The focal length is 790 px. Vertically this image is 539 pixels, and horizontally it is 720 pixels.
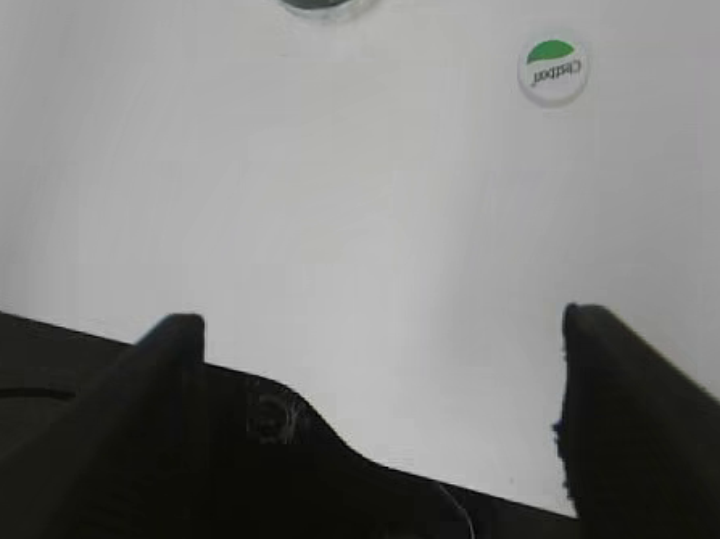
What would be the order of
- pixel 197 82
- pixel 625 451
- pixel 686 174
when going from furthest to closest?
pixel 197 82 > pixel 686 174 > pixel 625 451

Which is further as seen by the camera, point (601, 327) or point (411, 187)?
point (411, 187)

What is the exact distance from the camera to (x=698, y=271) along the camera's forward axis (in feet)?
1.104

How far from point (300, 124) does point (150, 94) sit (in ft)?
0.253

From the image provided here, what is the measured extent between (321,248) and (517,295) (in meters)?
0.093

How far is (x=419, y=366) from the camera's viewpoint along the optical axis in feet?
1.176

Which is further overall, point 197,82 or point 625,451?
point 197,82

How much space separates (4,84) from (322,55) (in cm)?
16.4

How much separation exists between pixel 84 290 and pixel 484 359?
19.4cm

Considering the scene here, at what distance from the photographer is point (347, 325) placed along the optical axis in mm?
366

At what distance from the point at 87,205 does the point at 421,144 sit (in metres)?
0.166

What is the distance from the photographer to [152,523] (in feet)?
0.331

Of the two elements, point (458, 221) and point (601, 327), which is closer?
point (601, 327)

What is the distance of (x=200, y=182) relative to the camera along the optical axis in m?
0.381

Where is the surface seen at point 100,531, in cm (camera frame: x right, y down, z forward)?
(-2.6, 2.6, 8.4)

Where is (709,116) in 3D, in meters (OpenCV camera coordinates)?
(0.152, -0.067, 0.337)

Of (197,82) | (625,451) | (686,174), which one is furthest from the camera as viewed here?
(197,82)

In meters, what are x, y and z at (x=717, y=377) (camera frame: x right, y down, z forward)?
(0.151, 0.045, 0.334)

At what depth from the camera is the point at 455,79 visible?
358 mm

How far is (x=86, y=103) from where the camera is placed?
393 millimetres

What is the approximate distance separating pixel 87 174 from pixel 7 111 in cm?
5.5

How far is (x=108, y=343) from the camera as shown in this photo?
0.425 metres

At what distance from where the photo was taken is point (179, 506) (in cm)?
11.2
